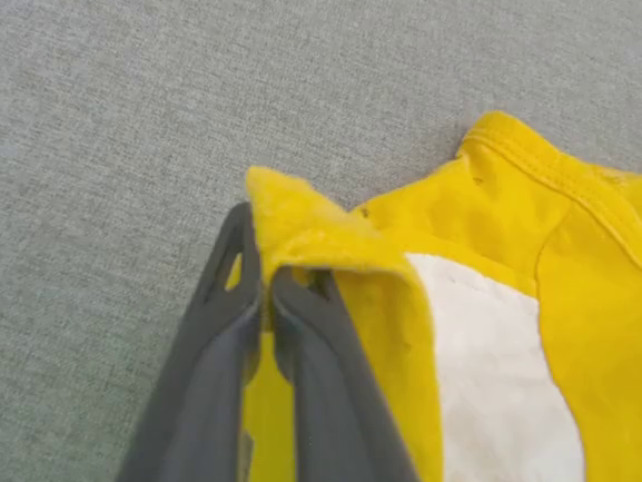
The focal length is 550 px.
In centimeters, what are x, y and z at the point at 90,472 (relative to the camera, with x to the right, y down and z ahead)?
(-5.4, 5.5, 12.8)

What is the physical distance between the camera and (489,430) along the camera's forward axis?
0.148m

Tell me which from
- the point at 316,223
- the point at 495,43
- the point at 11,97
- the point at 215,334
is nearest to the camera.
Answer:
the point at 215,334

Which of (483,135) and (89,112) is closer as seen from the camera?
(89,112)

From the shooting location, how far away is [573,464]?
0.149 meters

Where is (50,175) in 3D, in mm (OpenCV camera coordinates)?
(-78, -19, 149)

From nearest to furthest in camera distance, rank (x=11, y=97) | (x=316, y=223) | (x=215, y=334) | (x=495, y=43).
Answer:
(x=215, y=334), (x=316, y=223), (x=11, y=97), (x=495, y=43)

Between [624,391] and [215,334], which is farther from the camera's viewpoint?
[624,391]

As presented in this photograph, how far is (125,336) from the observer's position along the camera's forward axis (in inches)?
5.52

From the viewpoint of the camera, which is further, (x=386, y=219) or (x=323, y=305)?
(x=386, y=219)

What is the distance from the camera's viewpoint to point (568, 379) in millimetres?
166

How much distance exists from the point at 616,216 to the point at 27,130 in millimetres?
189

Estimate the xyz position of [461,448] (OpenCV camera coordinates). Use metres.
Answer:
(0.033, 0.049, 0.143)

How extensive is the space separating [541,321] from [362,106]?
0.290 ft

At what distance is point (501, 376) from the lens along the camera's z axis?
0.521ft

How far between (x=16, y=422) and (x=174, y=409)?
8.7cm

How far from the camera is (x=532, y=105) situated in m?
0.219

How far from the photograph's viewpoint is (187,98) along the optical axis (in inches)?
6.75

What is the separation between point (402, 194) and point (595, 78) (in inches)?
5.04

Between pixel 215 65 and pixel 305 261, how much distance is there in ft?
0.372

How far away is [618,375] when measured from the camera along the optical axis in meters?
0.171

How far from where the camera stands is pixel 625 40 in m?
0.262
